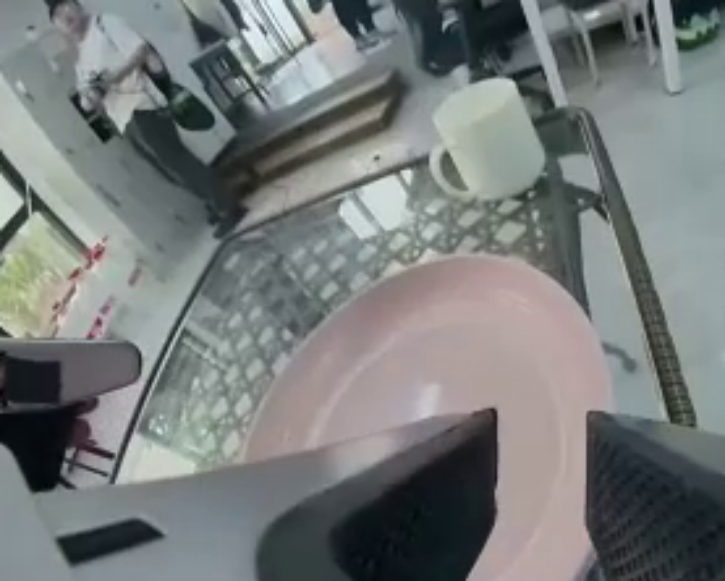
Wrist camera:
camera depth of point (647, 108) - 1.148m.
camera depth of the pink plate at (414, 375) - 0.288m.
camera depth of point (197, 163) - 2.662m.
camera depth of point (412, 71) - 2.702m.
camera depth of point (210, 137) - 3.500m.
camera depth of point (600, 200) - 0.285m.
